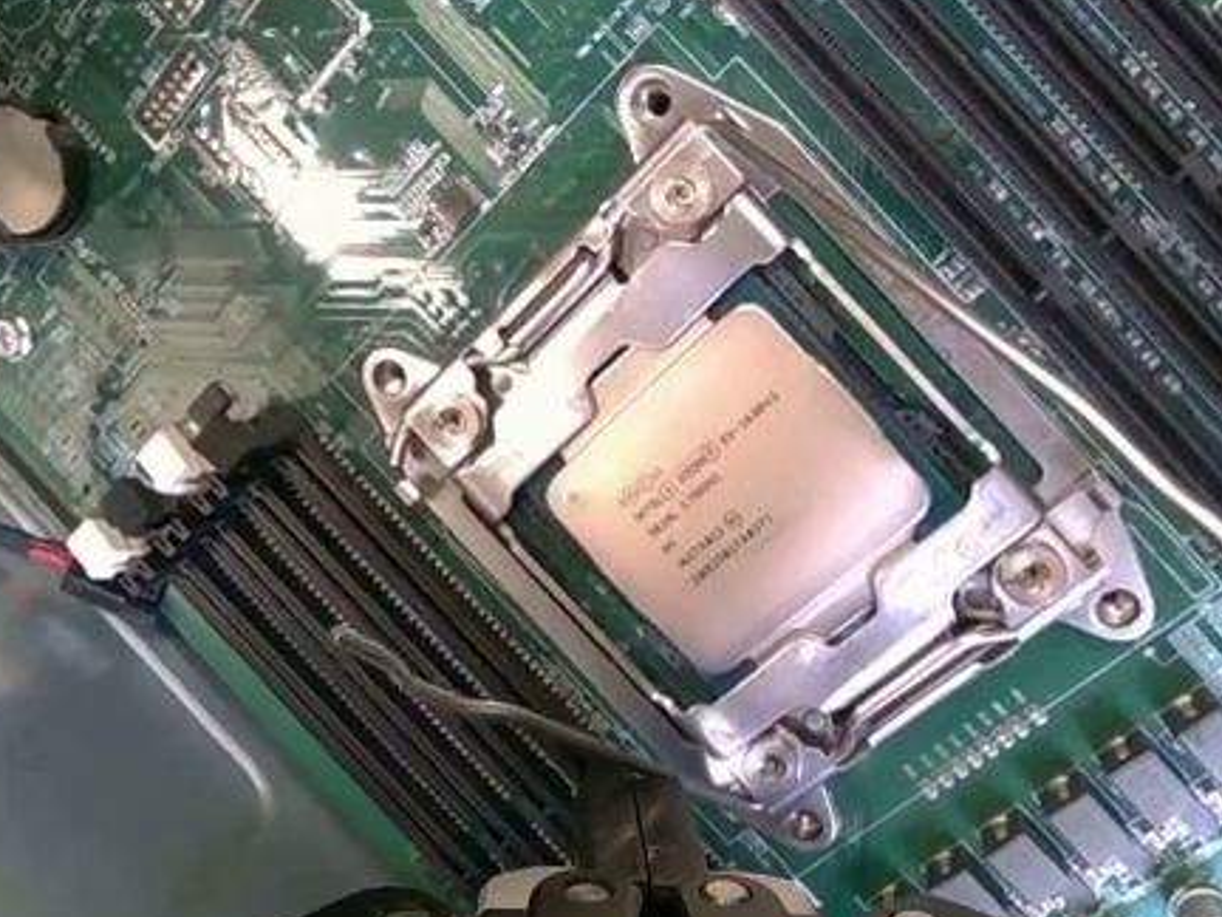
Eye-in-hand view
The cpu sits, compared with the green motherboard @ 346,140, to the right in the photo.
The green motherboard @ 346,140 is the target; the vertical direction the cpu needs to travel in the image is up.
